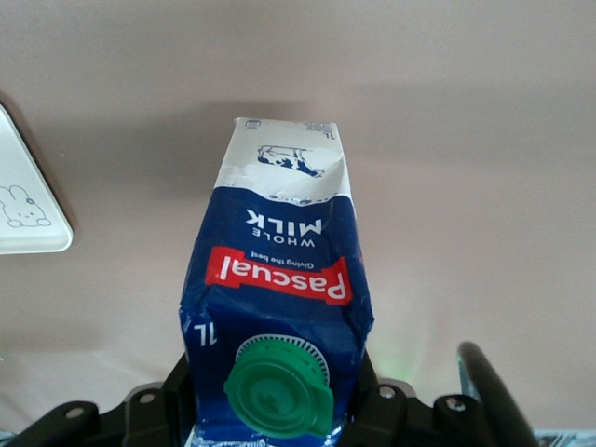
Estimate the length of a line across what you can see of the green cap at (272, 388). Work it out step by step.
Physical size: about 3.1 cm
Edge pixels: (224, 388), (329, 388)
Size in the image = 329 - 224 = 105 px
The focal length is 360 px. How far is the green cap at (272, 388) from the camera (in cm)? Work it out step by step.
Depth = focal length * physical size / size in the image = 360 * 3.1 / 105 = 10.6 cm
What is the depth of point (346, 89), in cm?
36.1
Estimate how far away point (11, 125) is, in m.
0.395
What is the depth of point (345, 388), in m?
0.113
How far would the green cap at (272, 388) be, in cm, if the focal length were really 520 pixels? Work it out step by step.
Depth = focal length * physical size / size in the image = 520 * 3.1 / 105 = 15.4 cm
